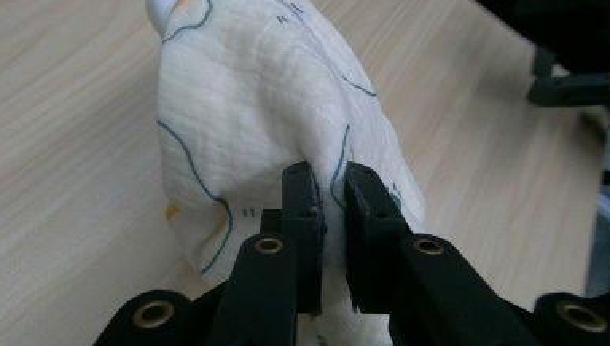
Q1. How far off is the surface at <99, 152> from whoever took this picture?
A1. The camera is 17.8 cm from the surface at <99, 152>.

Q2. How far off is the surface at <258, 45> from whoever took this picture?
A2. The camera is 10.4 cm from the surface at <258, 45>.

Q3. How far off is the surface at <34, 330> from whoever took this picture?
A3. The camera is 14.3 cm from the surface at <34, 330>.

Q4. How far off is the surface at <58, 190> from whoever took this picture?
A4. The camera is 16.5 cm from the surface at <58, 190>.

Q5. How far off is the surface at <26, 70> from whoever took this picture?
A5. The camera is 18.1 cm from the surface at <26, 70>.

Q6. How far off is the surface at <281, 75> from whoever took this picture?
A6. The camera is 10.0 cm from the surface at <281, 75>.

